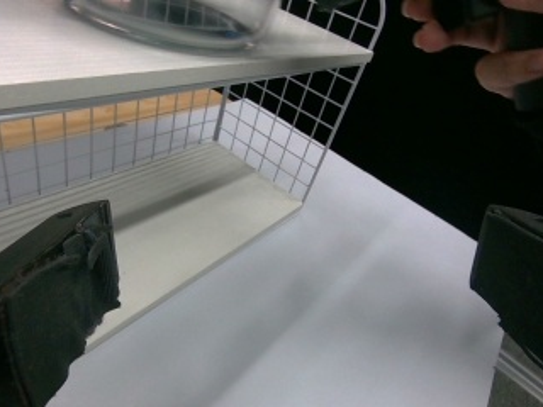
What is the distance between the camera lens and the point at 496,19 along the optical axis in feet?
0.67

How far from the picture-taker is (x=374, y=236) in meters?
0.46

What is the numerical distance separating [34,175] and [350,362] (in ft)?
1.15

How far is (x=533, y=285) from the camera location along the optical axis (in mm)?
73

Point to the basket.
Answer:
(274, 144)

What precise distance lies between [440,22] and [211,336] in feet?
0.88

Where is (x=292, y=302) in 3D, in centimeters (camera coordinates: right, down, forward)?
(1.9, 9.2, 34.2)

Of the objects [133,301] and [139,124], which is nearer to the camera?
[133,301]

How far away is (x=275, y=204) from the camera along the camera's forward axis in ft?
1.41

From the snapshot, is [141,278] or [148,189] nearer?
[141,278]

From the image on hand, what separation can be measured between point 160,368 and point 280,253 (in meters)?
0.17

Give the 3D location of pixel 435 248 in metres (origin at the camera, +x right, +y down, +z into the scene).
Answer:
(0.210, 0.058, 0.479)

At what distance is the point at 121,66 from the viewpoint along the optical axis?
153 millimetres

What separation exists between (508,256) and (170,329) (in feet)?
0.85

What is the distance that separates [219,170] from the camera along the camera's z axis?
0.45 m

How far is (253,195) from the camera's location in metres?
0.43

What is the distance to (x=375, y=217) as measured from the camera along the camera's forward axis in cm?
49.4
